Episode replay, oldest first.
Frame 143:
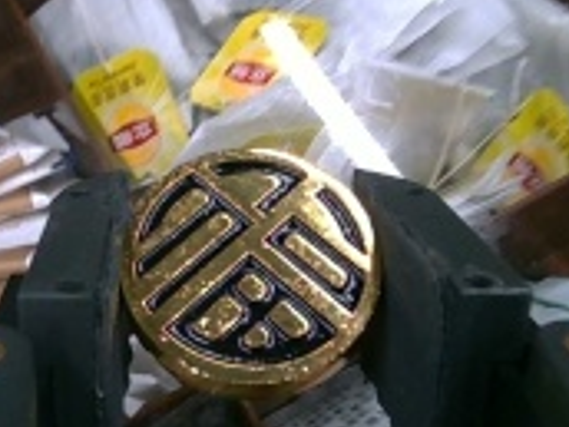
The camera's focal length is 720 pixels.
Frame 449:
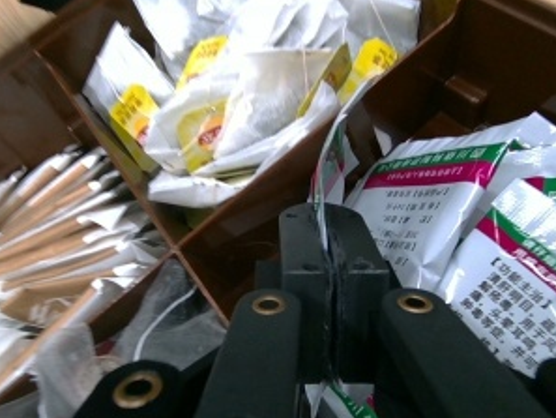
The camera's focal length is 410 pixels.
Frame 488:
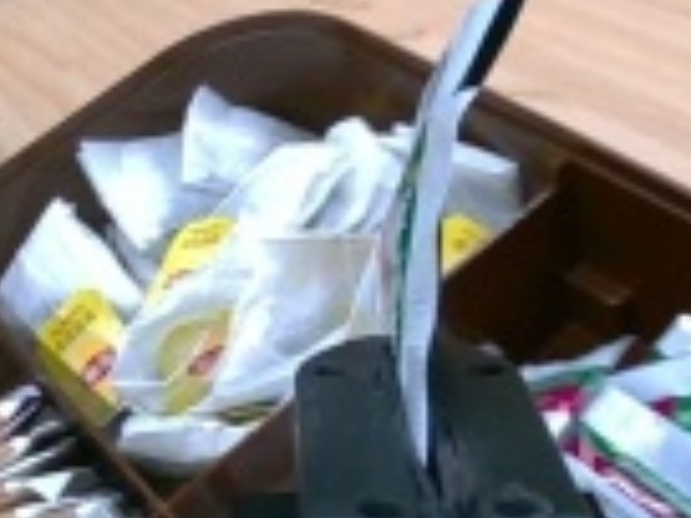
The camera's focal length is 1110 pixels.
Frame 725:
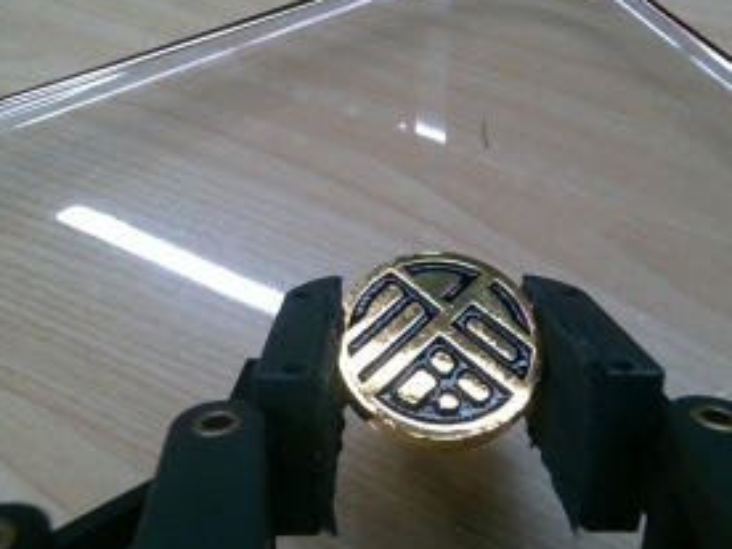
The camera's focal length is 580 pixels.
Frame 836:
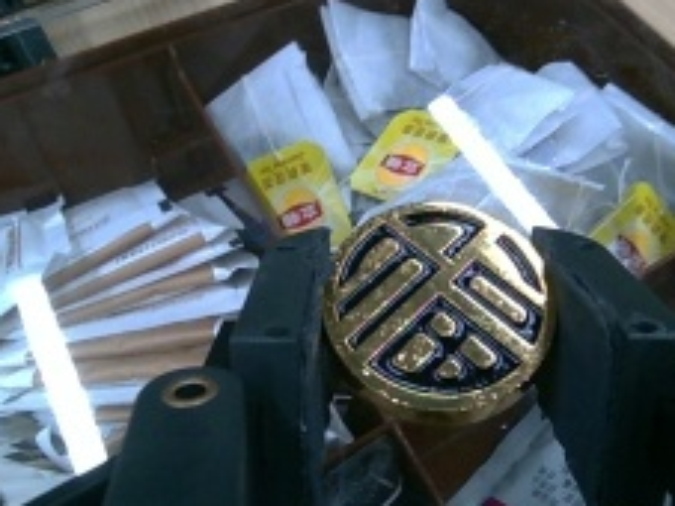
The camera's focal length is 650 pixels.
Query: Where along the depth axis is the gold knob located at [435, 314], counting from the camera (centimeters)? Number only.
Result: 9.0
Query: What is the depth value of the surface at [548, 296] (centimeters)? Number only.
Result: 8.9
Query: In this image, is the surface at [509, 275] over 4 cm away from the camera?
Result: Yes.
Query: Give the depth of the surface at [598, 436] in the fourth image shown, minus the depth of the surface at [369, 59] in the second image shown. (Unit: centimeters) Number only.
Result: -8.8
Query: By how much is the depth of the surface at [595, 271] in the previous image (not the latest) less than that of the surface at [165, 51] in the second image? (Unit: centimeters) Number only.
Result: 3.8
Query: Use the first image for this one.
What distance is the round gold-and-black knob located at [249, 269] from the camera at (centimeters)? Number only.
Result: 9.1
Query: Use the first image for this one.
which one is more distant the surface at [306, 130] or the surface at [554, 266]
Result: surface at [554, 266]
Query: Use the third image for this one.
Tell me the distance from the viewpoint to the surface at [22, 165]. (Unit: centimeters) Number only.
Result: 31.5
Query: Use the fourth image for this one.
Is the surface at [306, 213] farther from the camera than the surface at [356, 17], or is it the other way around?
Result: surface at [356, 17]
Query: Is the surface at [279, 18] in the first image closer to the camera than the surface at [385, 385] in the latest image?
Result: No.
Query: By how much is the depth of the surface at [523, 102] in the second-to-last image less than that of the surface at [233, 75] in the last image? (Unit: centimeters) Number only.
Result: 2.8
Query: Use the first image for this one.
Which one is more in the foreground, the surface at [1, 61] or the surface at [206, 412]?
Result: surface at [206, 412]
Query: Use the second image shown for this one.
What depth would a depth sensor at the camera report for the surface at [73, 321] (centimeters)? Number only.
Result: 12.2
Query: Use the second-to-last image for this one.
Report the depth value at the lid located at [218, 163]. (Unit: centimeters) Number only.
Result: 16.5
